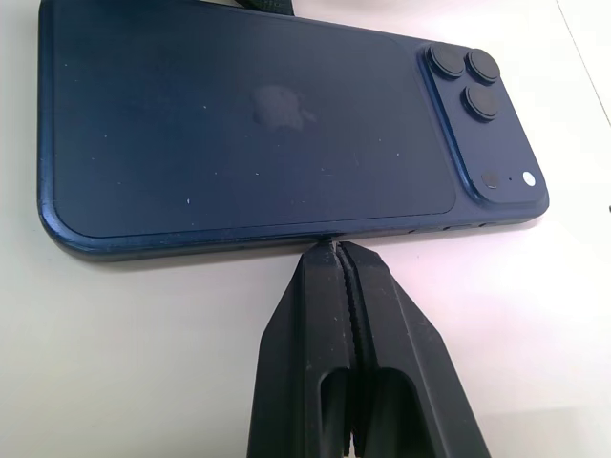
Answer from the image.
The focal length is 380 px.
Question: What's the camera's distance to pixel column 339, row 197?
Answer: 0.102m

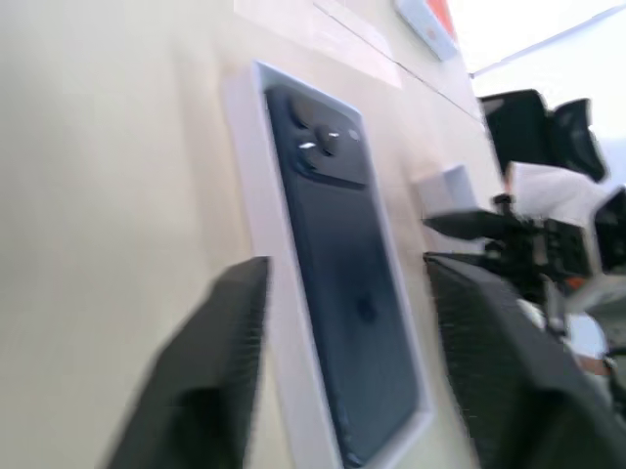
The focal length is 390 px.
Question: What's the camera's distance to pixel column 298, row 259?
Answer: 0.168m

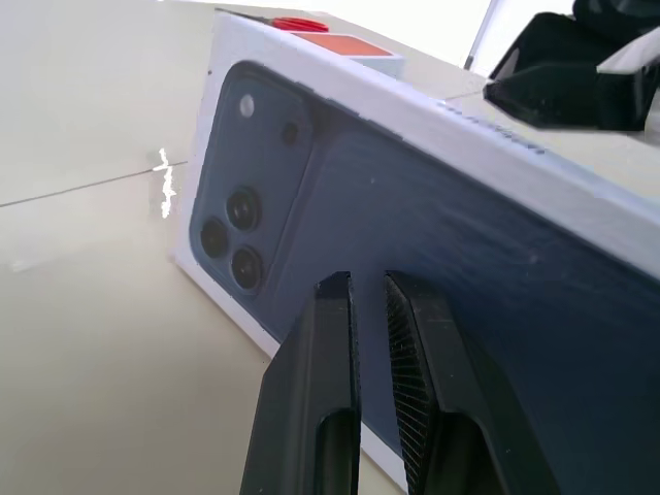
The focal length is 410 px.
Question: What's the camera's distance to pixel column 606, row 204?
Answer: 0.075m

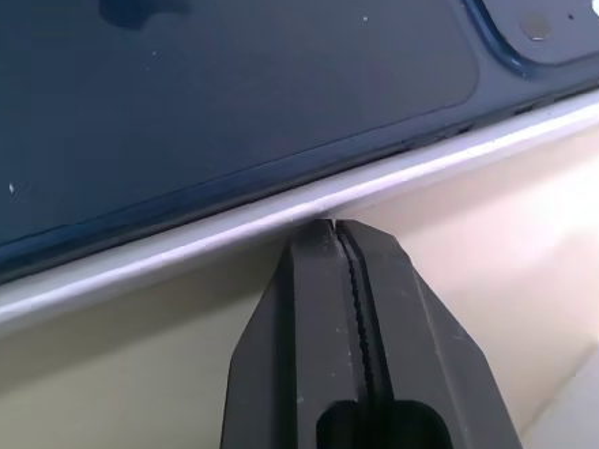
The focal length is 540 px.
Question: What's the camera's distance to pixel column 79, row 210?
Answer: 0.077m

